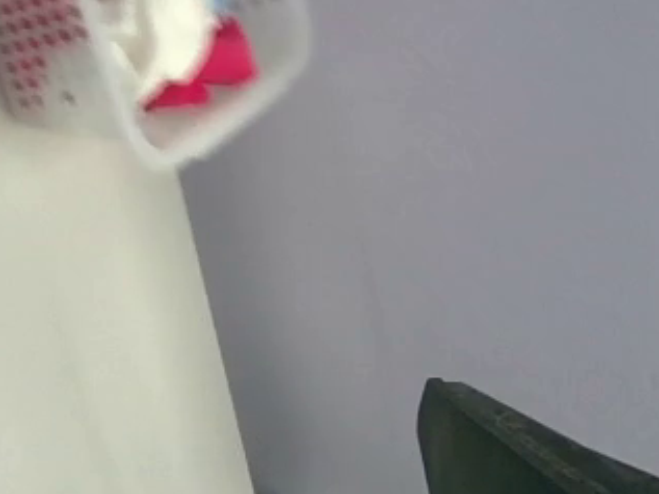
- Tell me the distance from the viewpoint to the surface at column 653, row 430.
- It's 27.7 inches away.
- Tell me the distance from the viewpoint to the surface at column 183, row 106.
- It's 21.8 inches away.
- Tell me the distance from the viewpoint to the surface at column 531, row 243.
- It's 27.0 inches away.
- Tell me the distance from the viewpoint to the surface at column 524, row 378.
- It's 28.5 inches away.
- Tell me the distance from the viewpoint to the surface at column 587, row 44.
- It's 24.6 inches away.
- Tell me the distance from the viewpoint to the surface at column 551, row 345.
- It's 27.8 inches away.
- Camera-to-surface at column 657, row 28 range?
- Looks like 24.0 inches.
